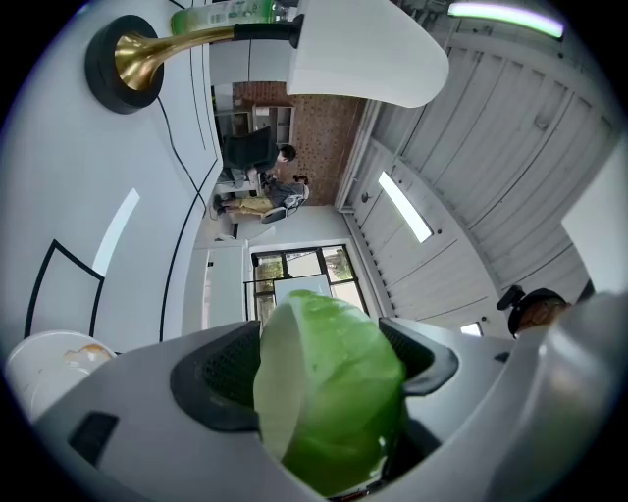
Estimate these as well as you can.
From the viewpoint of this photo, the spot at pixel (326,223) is 352.6cm away.
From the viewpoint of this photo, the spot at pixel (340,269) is 327.5cm away.
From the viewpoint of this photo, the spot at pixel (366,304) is 287.0cm away.
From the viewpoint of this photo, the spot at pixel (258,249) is 298.8cm away.
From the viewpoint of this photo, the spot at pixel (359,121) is 214.9cm away.
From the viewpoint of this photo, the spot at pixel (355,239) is 328.6cm away.
